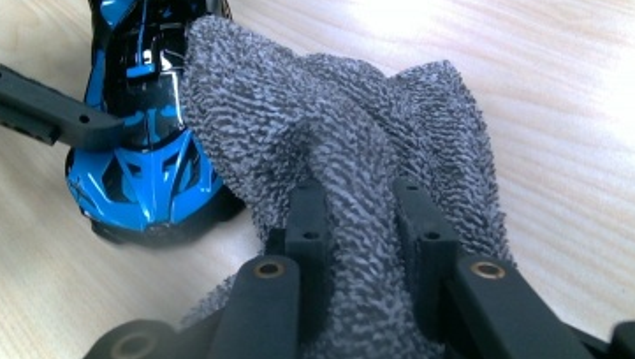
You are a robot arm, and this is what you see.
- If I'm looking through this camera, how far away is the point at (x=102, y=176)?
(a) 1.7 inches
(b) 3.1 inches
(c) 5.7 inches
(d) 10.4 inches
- c
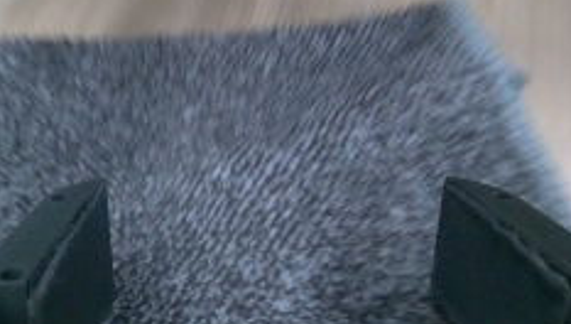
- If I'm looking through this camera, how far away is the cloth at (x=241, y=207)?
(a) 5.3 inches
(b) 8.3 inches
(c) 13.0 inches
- a
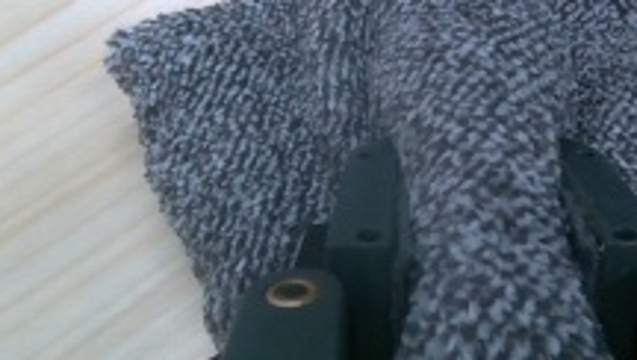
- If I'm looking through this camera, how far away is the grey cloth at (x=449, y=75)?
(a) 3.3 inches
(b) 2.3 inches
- a
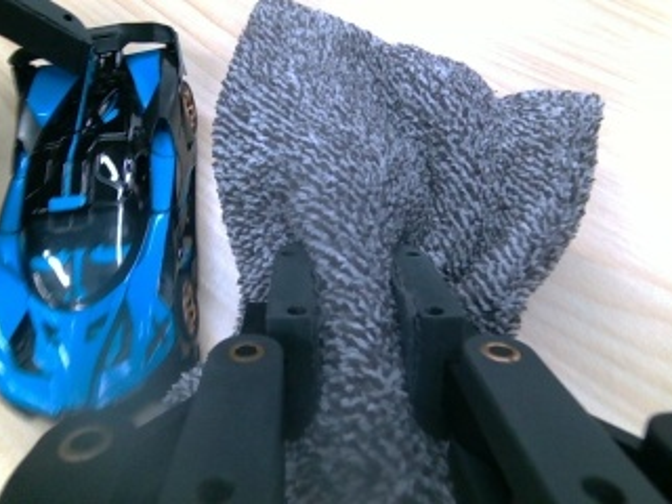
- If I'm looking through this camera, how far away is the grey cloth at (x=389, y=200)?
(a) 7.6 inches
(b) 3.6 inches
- b
